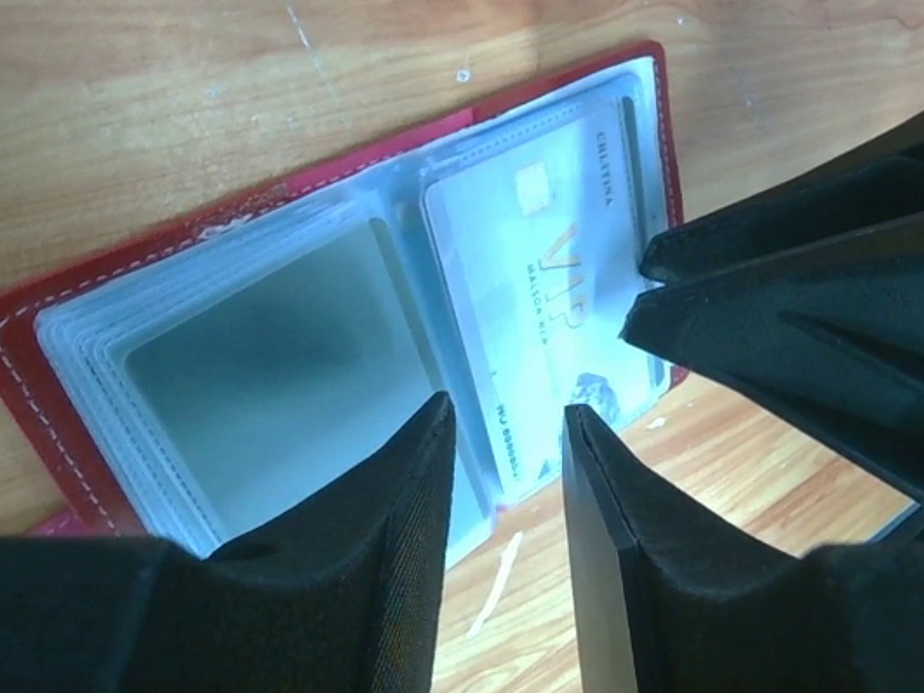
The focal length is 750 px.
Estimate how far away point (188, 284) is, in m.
0.135
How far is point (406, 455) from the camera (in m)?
0.111
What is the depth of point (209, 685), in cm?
4.0
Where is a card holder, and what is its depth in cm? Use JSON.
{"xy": [209, 363], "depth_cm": 14.0}
